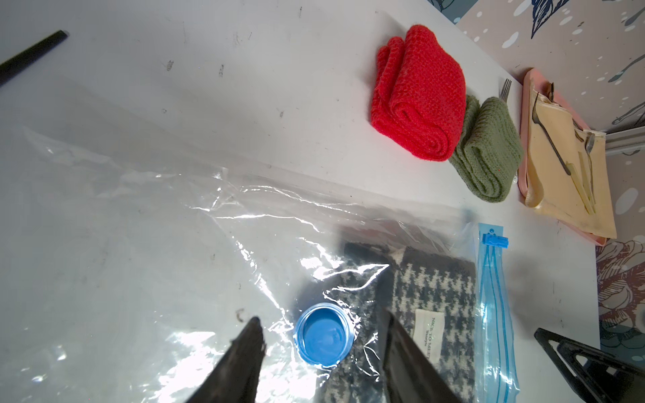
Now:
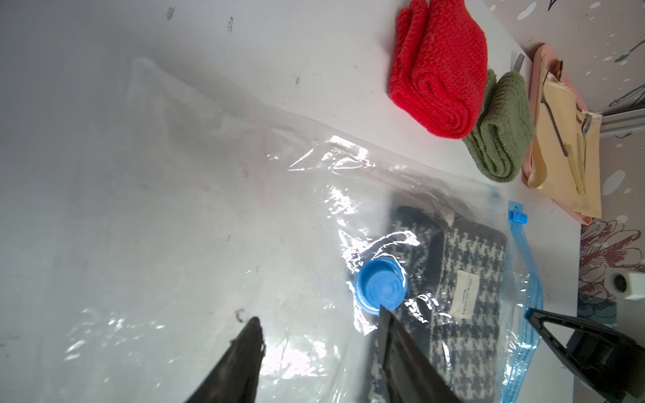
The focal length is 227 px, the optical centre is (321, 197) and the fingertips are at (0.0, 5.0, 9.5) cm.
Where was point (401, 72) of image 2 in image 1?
[380, 102]
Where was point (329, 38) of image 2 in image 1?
[312, 76]
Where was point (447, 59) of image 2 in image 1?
[421, 90]
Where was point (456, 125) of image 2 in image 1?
[437, 148]
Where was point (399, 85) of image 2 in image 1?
[379, 114]
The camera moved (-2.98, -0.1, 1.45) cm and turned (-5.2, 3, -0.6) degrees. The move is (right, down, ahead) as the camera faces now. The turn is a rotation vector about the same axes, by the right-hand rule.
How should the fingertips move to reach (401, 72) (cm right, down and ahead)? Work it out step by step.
Match in image 1: (380, 102)
Lens distortion: small
Without the rotation = (380, 102) rotated by (5.2, -3, 0.6) degrees = (371, 79)
Parallax in x = 371 - 401 = -30 px
Pixels from centre = 371 - 321 = 50 px
Depth = (focal length × move right - pixels from centre × move ahead) / parallax = (227 × (-2.98) - 50 × 1.45) / (-30) = (-676.46 - 72.5) / (-30) = -748.96 / (-30) = 25.0 cm
Right of the camera ≈ 8.8 cm
Down from the camera ≈ -12.9 cm
From the fingertips = (right, down, depth) - fingertips = (8.8, -12.9, 25.0) - (0.0, 5.0, 9.5) = (8.8, -17.9, 15.5) cm
Between the fingers? no
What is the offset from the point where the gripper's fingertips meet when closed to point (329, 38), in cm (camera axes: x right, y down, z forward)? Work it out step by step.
Match in image 1: (312, 76)
Lens distortion: small
Without the rotation = (312, 76) rotated by (5.2, -3, 0.6) degrees = (301, 47)
Parallax in x = 301 - 329 = -28 px
Pixels from centre = 301 - 321 = -20 px
Depth = (focal length × move right - pixels from centre × move ahead) / parallax = (227 × (-2.98) - (-20) × 1.45) / (-28) = (-676.46 - (-29)) / (-28) = -647.46 / (-28) = 23.1 cm
Right of the camera ≈ 0.9 cm
Down from the camera ≈ -15.1 cm
From the fingertips = (right, down, depth) - fingertips = (0.9, -15.1, 23.1) - (0.0, 5.0, 9.5) = (0.9, -20.1, 13.6) cm
Between the fingers? no
